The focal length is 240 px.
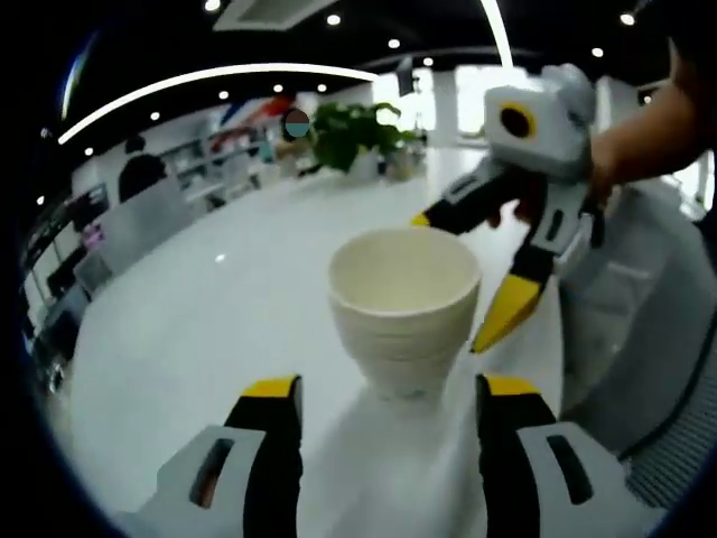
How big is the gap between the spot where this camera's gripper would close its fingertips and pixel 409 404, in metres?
0.062

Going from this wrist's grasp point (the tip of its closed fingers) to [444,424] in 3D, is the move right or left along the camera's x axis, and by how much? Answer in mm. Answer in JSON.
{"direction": "right", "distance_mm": 46}

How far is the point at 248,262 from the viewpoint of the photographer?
1.249 ft

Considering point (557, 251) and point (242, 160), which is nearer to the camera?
point (557, 251)

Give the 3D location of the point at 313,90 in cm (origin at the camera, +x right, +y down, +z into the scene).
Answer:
(-195.5, -517.5, 497.5)

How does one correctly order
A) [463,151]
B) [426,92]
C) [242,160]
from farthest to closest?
[426,92], [242,160], [463,151]

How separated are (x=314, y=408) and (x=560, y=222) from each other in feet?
0.713

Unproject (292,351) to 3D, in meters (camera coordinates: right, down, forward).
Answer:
(-0.087, 0.074, 0.212)

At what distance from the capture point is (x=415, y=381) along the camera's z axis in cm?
11.6

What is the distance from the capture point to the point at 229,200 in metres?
2.240

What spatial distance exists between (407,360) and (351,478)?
0.102 metres

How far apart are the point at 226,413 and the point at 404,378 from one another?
170 mm

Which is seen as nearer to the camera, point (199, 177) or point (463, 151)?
point (463, 151)

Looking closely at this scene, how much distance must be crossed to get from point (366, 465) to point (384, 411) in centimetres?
4.5

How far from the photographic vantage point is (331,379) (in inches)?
7.26

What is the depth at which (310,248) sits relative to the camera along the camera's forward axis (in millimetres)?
392

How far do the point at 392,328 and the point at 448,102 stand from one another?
19.236ft

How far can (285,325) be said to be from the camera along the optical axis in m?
0.242

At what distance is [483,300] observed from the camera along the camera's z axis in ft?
0.798

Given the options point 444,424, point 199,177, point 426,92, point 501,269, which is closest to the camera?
point 444,424

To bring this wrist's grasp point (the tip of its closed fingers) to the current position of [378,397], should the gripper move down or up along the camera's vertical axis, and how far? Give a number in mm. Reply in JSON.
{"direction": "down", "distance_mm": 44}

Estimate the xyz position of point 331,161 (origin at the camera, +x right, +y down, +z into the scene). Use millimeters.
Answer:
(-167, -364, 692)

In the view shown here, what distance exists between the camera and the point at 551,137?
97 mm

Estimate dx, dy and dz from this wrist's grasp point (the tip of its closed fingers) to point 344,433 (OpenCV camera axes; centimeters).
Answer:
(-2.5, 6.3, 2.0)

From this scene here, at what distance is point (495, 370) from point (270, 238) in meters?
0.467

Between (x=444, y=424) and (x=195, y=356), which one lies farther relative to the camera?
(x=195, y=356)

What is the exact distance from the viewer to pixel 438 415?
149 mm
